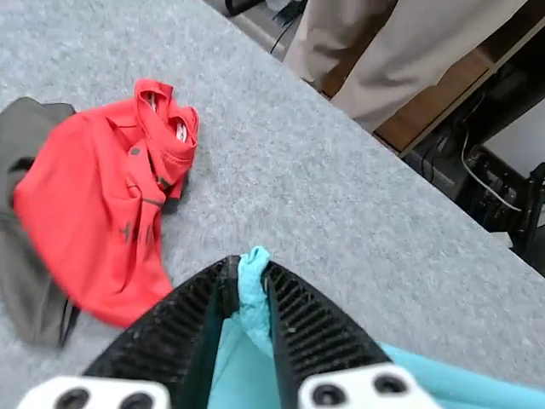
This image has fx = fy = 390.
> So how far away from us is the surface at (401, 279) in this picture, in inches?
16.4 in.
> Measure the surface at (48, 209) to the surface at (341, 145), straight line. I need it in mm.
roughly 331 mm
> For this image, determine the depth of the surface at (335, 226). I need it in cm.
Approximately 42.6 cm.
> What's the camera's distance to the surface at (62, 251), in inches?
I'd say 11.7 in.
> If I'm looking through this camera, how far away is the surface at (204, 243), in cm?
37.5 cm from the camera.
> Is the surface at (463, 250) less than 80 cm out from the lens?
Yes
